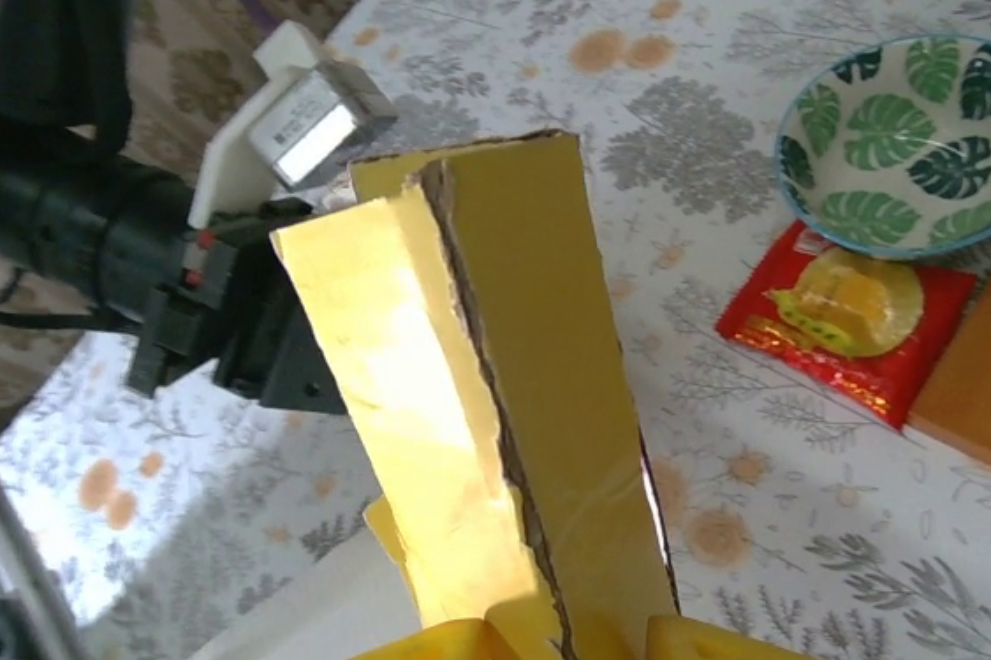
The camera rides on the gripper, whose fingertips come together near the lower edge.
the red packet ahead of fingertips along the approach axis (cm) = 24.6
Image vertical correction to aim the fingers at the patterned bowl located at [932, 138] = up
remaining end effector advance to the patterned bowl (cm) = 30.8
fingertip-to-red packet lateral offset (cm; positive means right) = 14.8
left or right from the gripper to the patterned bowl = right
